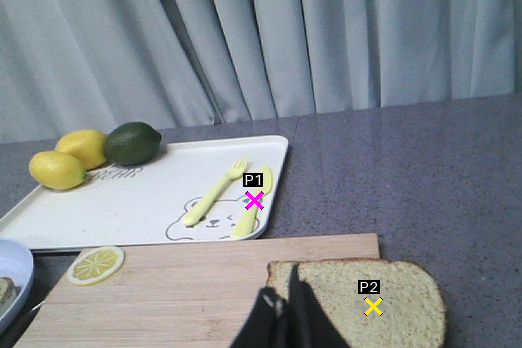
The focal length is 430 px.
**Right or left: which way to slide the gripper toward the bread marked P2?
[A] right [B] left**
A

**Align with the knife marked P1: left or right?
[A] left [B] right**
A

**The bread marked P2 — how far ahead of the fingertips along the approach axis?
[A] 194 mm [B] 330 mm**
A

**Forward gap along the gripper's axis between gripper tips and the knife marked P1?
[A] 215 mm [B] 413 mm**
B

